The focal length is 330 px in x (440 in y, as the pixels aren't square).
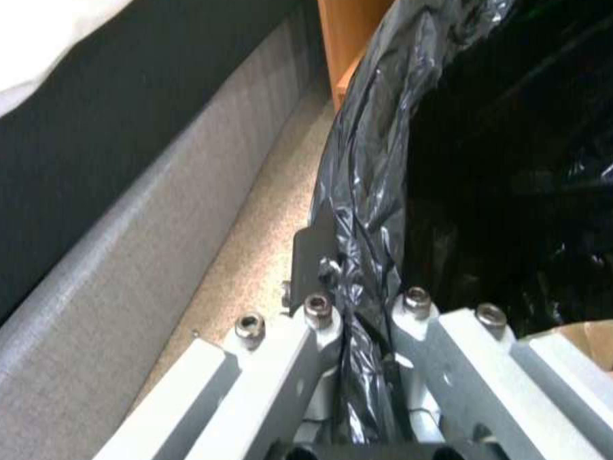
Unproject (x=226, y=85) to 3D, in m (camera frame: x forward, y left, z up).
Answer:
(0.538, 0.131, 0.178)

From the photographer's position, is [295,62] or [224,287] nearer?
[224,287]

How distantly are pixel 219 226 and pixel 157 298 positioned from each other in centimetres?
15.2

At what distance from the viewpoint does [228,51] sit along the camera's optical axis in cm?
50.3

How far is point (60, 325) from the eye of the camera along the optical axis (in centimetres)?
35.9

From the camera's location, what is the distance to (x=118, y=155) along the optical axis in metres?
0.39

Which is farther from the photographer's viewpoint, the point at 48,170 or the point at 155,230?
the point at 155,230

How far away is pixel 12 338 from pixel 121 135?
0.646 feet

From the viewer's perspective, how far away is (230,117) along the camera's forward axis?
569mm

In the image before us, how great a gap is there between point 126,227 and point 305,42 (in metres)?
0.54

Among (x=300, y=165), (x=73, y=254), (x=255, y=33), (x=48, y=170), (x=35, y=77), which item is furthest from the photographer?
(x=300, y=165)

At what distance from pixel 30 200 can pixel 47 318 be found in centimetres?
9.7

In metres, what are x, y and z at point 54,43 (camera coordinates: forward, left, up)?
(0.294, 0.231, 0.128)

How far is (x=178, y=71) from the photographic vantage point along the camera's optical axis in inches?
17.07

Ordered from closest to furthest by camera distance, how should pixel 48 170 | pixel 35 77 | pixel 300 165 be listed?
1. pixel 35 77
2. pixel 48 170
3. pixel 300 165

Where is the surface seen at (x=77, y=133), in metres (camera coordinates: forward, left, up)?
(0.345, 0.244, 0.077)

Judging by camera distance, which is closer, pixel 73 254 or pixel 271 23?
pixel 73 254

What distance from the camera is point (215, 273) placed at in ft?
1.90

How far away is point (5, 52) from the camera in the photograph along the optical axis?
0.27m

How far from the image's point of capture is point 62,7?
0.29m

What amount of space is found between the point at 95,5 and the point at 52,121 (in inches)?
3.79

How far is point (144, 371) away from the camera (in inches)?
19.28

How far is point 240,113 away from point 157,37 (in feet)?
0.70
